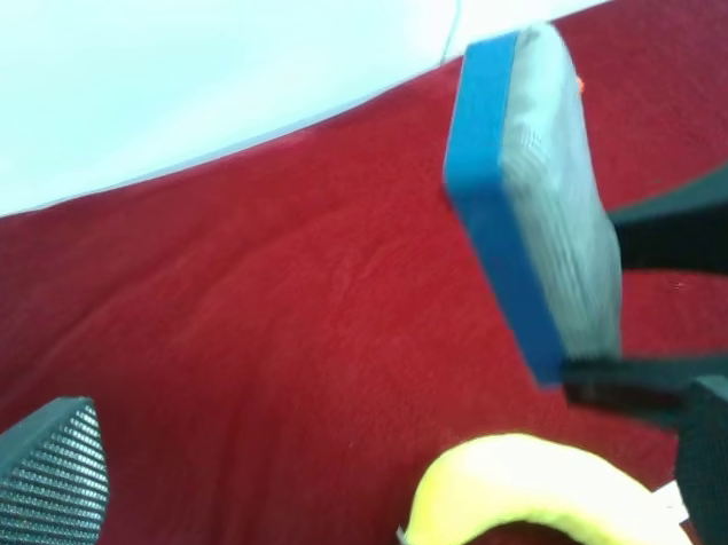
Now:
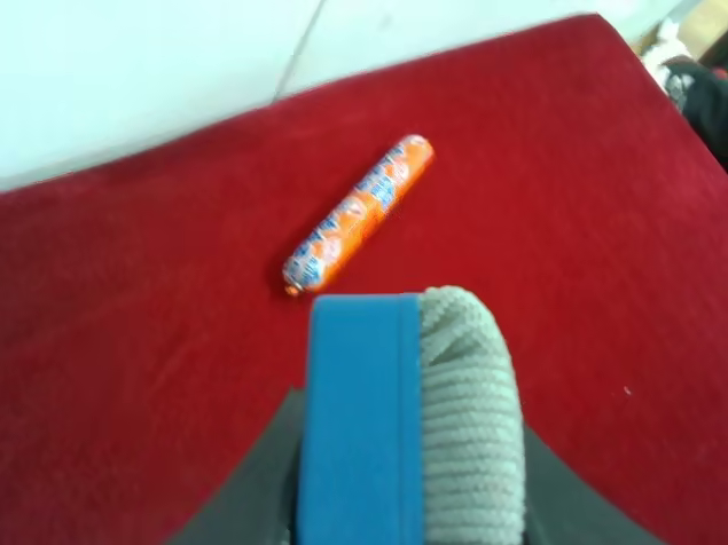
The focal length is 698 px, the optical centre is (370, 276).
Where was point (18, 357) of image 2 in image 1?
[269, 252]
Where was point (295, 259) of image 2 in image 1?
hidden
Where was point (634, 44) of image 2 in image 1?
out of view
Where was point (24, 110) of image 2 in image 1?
[260, 81]
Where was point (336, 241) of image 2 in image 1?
hidden
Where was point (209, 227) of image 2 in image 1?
[396, 160]
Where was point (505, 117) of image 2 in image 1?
[655, 55]
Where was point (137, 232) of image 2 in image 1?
[342, 167]
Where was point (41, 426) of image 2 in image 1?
[288, 297]
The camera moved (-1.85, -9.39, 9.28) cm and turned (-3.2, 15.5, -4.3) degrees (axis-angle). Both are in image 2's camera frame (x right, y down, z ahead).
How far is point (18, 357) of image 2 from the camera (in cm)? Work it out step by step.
In image 1: (269, 252)
Lens distortion: small
With the camera's turn undone = (269, 252) rotated by (3.2, -15.5, 4.3) degrees = (66, 193)
Disparity in y = 193 - 357 = -164 px
Pixels from centre = 193 - 276 = -83 px
Depth = (focal length * move down - pixels from centre * move ahead) / disparity = (698 * (-9.39) - (-83) * 9.28) / (-164) = (-6554.22 - (-770.24)) / (-164) = -5783.98 / (-164) = 35.3 cm
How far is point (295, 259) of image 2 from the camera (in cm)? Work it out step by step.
In image 1: hidden, so can't triangulate
Depth by eye ≈ 42.9 cm
